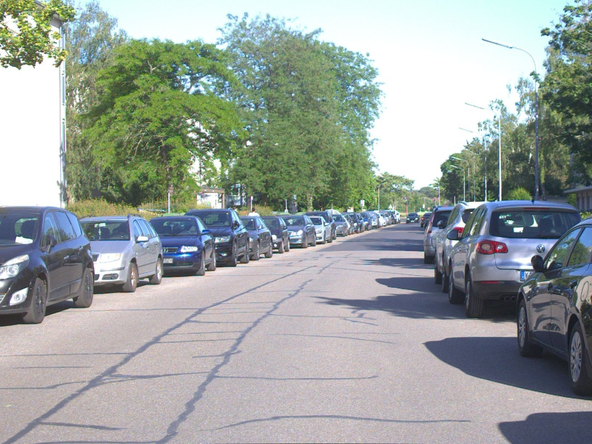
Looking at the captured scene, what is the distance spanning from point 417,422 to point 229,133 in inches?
2333

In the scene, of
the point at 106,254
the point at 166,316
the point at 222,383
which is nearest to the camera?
the point at 222,383

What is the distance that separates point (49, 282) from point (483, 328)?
19.5 feet

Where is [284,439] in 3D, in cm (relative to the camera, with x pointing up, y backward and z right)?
(-146, -862, -8)

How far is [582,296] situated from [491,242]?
22.1 ft

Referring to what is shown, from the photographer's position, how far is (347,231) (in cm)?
7035

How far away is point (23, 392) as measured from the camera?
11.1m

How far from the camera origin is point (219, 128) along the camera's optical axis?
62848mm

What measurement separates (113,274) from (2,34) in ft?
24.1

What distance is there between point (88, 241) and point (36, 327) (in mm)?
2654

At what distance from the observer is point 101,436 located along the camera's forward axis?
28.6ft

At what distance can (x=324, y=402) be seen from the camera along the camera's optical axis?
10.3m

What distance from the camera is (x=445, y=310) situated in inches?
768

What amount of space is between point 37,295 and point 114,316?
2351mm

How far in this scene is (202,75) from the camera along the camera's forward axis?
68222mm

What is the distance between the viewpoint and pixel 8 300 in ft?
54.5

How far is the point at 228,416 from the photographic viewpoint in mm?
9501

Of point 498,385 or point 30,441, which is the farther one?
point 498,385

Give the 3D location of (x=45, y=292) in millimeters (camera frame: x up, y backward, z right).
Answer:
(-934, -16943, -3344)

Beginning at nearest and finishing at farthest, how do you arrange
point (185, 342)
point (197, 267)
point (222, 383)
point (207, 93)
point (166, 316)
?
1. point (222, 383)
2. point (185, 342)
3. point (166, 316)
4. point (197, 267)
5. point (207, 93)

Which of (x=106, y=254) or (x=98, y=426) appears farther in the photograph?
(x=106, y=254)

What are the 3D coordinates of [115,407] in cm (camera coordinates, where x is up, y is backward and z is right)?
(-145, -1004, -142)

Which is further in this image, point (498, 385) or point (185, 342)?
point (185, 342)
